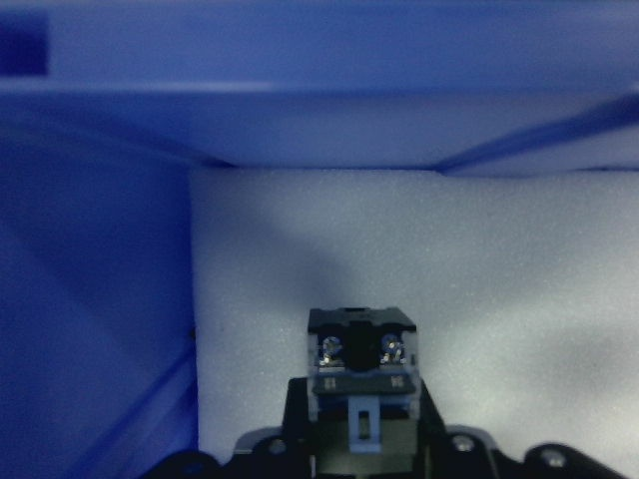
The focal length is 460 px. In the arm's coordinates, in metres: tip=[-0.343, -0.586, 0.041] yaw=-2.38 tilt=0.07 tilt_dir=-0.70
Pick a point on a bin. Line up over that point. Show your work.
Bin: at (127, 97)
Going straight down, the gripper lands at: (355, 406)
Gap right in the picture ≈ -0.036 m
Gap up in the picture ≈ 0.083 m
Picture right, in the arm's axes = (cos(yaw), sin(yaw)) = (cos(-2.38), sin(-2.38)) = (-0.724, -0.690)
Picture up, in the arm's axes = (-sin(yaw), cos(yaw)) = (0.690, -0.724)
Move = gap right × picture right + gap up × picture up = -0.036 × (-0.724, -0.690) + 0.083 × (0.690, -0.724) = (0.083, -0.035) m
New position = tip + move = (-0.343, -0.586) + (0.083, -0.035) = (-0.260, -0.621) m
Length of the move = √(0.083² + (-0.035)²) = 0.090 m
Lined up before moving (within 0.02 m)? 0.090 ≥ 0.02, so no
